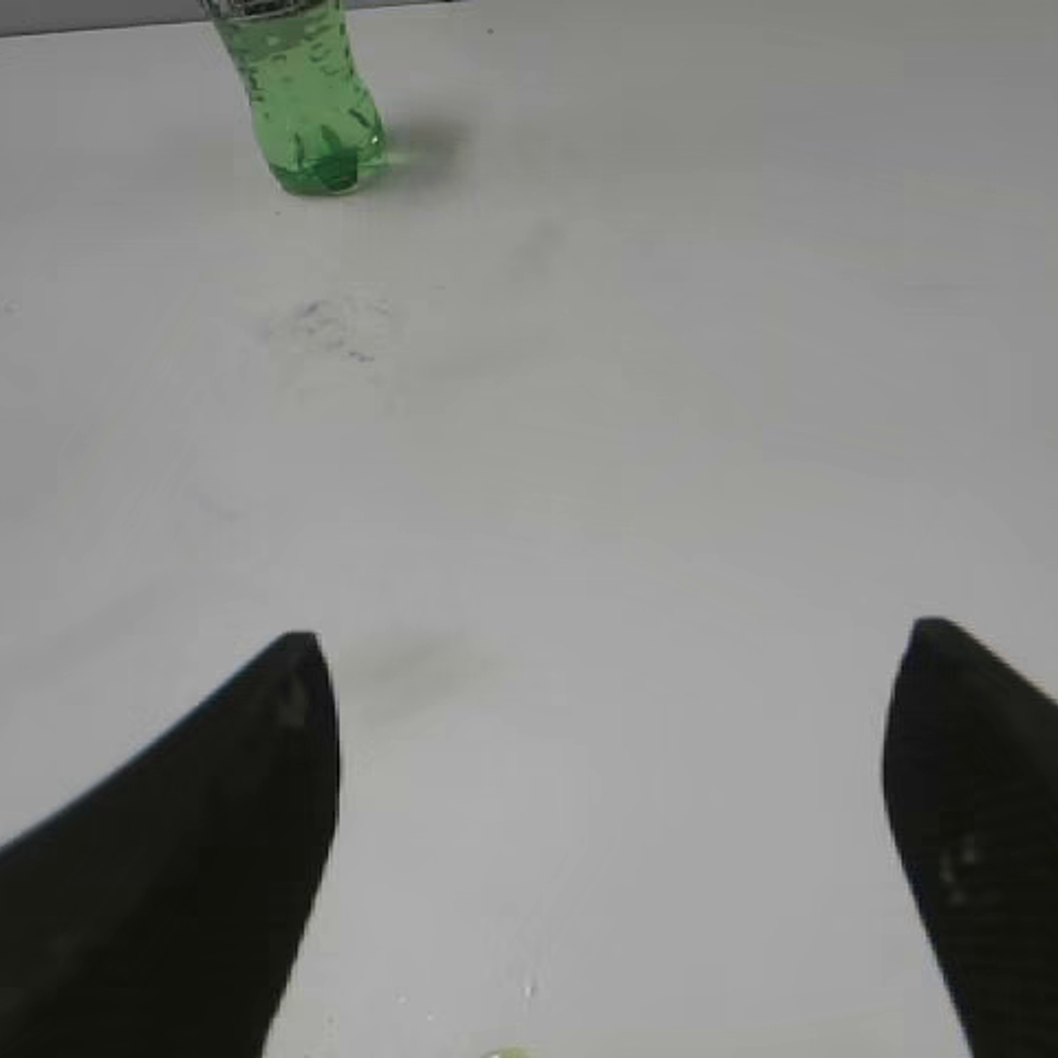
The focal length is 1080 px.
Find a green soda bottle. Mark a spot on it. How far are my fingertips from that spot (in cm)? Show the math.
Where the fingertips would meet: pixel (616, 715), depth ≈ 12.1 cm
Green soda bottle: pixel (320, 133), depth ≈ 51.4 cm
Forward = object depth - fingertip depth = 51.4 - 12.1 = 39.3 cm
Right of the fingertips ≈ -14.3 cm
Down from the fingertips ≈ -19.4 cm
Distance = √(forward² + right² + down²) = √(39.3² + (-14.3)² + (-19.4)²) = 46.1 cm
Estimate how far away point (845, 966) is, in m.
0.317
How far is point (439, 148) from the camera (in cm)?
55.3
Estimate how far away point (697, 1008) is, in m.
0.313
